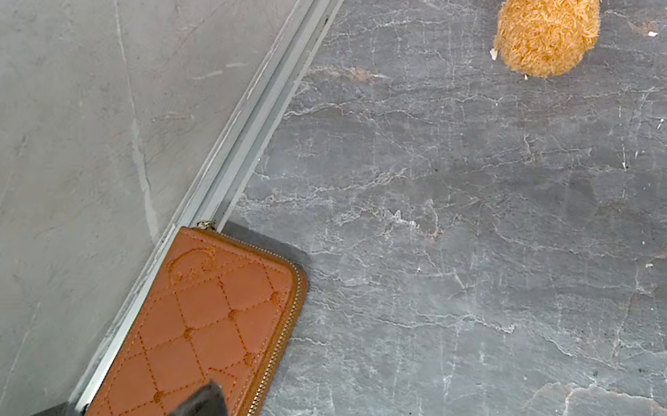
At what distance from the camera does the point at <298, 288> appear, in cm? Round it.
About 33 centimetres

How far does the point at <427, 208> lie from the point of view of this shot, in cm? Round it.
About 33 centimetres

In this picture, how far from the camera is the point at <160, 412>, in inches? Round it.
About 13 inches

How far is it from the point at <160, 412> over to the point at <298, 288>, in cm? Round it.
About 10 centimetres

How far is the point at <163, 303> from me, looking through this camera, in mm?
About 344 millimetres

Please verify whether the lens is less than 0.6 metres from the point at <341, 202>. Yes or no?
Yes

